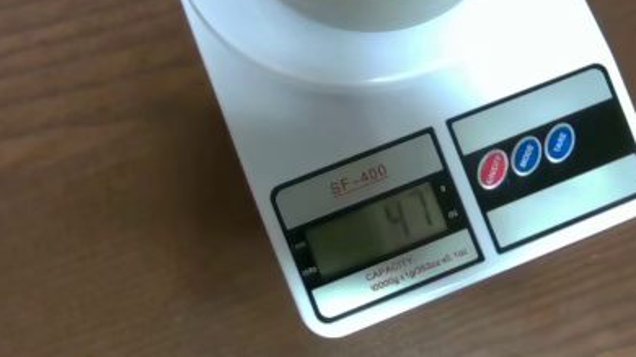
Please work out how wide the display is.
21mm
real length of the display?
51mm
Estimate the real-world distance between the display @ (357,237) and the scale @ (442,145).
49mm
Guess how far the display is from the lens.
203mm
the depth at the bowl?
170mm
